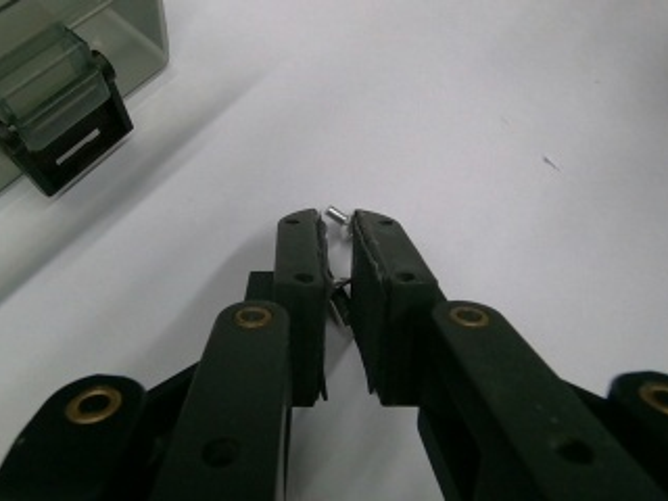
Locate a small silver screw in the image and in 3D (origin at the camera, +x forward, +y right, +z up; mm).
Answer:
(337, 216), at (116, 1, 9)

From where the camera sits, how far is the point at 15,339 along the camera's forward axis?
0.093 meters

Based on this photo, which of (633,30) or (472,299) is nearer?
(472,299)

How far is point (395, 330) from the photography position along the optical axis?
7.7 cm

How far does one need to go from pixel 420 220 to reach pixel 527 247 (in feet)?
0.103

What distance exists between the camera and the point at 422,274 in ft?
0.258

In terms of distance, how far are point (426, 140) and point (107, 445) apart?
114 mm

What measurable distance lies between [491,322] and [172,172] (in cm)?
8.5

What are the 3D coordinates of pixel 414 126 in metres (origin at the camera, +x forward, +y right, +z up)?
(0.136, 0.024, 0.037)

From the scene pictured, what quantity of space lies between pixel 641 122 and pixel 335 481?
150 millimetres

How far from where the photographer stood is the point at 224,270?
0.109 meters

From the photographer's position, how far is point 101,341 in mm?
97

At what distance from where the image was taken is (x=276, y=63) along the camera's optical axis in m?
0.134

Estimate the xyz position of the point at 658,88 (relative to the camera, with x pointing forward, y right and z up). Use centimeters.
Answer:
(16.4, 11.2, 5.6)

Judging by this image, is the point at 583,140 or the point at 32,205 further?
the point at 583,140

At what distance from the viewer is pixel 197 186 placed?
115mm

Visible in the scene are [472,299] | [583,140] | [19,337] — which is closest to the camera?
[19,337]

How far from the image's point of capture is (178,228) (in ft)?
0.361
